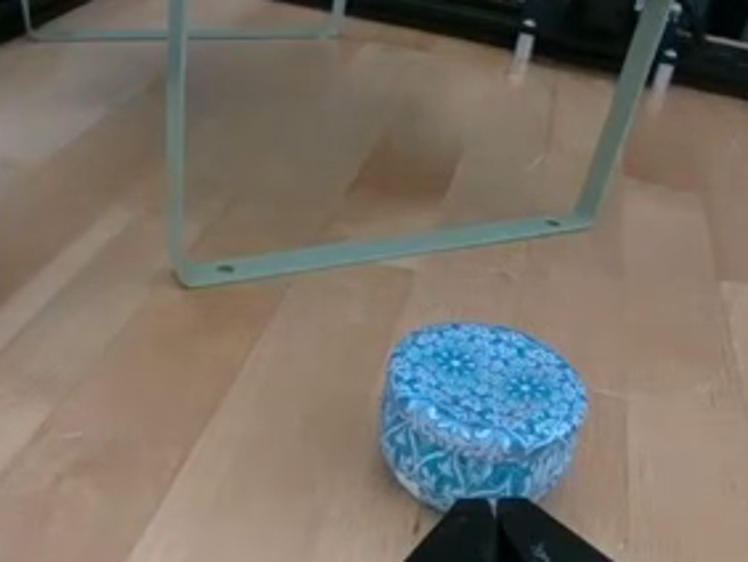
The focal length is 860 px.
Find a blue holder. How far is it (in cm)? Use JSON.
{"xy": [486, 398], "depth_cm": 25.5}
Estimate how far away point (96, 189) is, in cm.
39.8
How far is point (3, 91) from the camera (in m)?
0.470
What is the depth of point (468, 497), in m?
0.252
